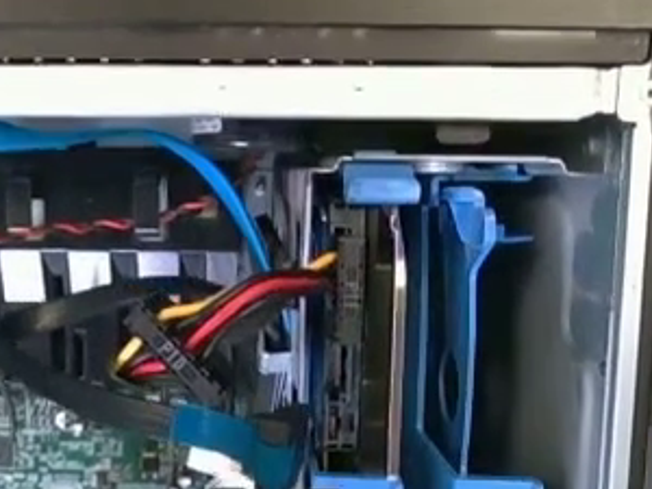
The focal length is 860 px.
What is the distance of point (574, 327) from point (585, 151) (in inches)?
2.03

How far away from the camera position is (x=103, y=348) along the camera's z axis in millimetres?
257

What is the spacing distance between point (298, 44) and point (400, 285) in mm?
63

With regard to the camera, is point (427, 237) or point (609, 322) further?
point (427, 237)

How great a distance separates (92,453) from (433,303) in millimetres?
166

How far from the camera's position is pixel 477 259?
22.3 centimetres

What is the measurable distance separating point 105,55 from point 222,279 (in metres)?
0.096

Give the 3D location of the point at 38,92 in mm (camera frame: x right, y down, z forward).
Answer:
(-60, -32, 175)

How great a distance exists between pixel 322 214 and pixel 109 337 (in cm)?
8.9

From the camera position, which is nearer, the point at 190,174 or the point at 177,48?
the point at 177,48

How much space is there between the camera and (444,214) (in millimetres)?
233

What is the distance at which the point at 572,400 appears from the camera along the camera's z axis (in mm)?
227

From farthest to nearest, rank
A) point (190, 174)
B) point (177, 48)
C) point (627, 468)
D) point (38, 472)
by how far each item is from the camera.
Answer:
point (38, 472) > point (190, 174) > point (627, 468) > point (177, 48)

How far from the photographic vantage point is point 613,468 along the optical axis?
201 mm

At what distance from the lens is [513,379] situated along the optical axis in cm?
26.0

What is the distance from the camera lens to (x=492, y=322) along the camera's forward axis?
0.865 feet

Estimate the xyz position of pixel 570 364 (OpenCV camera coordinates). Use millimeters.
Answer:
(63, 31, 232)

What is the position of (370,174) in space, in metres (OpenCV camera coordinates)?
(0.010, -0.016, 0.199)

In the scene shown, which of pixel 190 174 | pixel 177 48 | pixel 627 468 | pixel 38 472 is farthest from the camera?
pixel 38 472

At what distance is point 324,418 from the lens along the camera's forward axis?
0.208 m

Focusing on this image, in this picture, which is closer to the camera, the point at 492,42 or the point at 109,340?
the point at 492,42

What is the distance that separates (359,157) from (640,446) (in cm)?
9.1

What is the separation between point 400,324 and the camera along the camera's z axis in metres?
0.210
